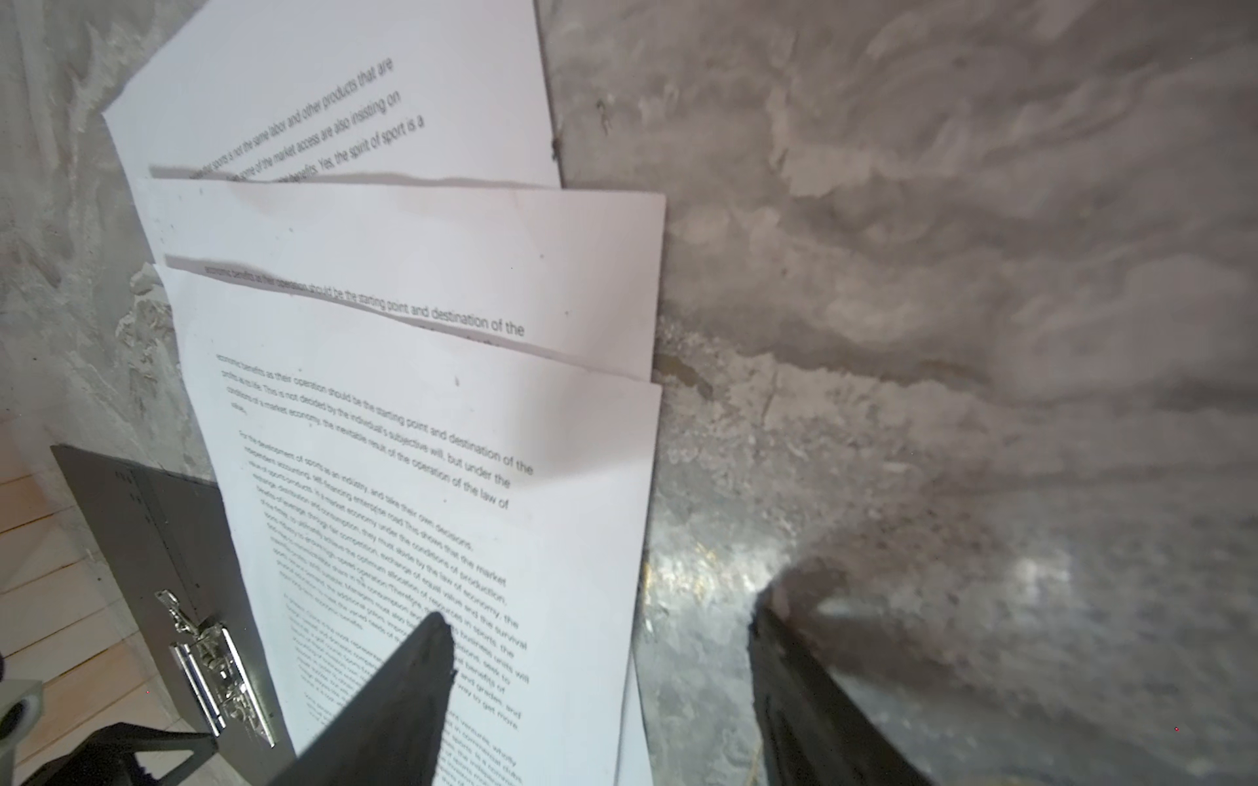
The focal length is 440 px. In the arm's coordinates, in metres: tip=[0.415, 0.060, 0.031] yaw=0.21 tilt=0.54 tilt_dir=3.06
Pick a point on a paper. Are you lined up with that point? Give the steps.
Paper: at (426, 462)
Spot straight below the gripper: (633, 580)
Gap right in the image ≈ -0.071 m
Gap up in the image ≈ 0.014 m
Image right, in the arm's axes = (cos(yaw), sin(yaw)) = (cos(0.21), sin(0.21)) = (0.978, 0.208)
Image up, in the arm's axes = (-sin(yaw), cos(yaw)) = (-0.208, 0.978)
Move = gap right × image right + gap up × image up = -0.071 × (0.978, 0.208) + 0.014 × (-0.208, 0.978) = (-0.072, -0.001) m
Target = tip + move = (0.415, 0.060) + (-0.072, -0.001) = (0.343, 0.059) m
Distance to move = √((-0.072)² + (-0.001)²) = 0.072 m
Lined up (within 0.02 m)? 0.072 ≥ 0.02, so no
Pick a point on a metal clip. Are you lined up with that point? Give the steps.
Metal clip: at (211, 667)
Spot straight below the gripper: (633, 580)
Gap right in the image ≈ -0.312 m
Gap up in the image ≈ -0.191 m
Image right, in the arm's axes = (cos(yaw), sin(yaw)) = (cos(0.21), sin(0.21)) = (0.978, 0.208)
Image up, in the arm's axes = (-sin(yaw), cos(yaw)) = (-0.208, 0.978)
Move = gap right × image right + gap up × image up = -0.312 × (0.978, 0.208) + (-0.191) × (-0.208, 0.978) = (-0.265, -0.252) m
Target = tip + move = (0.415, 0.060) + (-0.265, -0.252) = (0.150, -0.192) m
Distance to move = √((-0.265)² + (-0.252)²) = 0.366 m
Lined up (within 0.02 m)? 0.366 ≥ 0.02, so no
